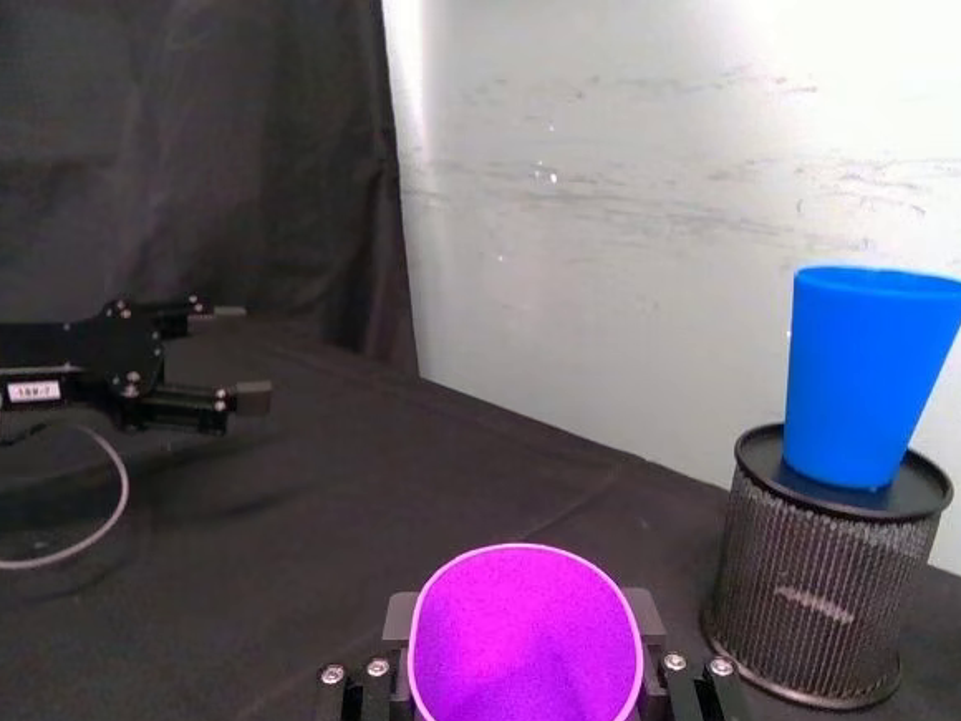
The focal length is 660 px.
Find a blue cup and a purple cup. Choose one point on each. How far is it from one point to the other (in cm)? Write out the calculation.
Blue cup: at (875, 330), depth ≈ 23.4 cm
Purple cup: at (526, 638), depth ≈ 16.7 cm
Difference across the image ≈ 15.8 cm
Depth difference = 23.4 - 16.7 = 6.7 cm
Straight-line distance = √(difference across the image² + depth difference²) = √(15.8² + 6.7²) = 17.2 cm
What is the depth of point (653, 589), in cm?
35.2
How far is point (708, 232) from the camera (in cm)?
71.1
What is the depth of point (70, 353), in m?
0.33
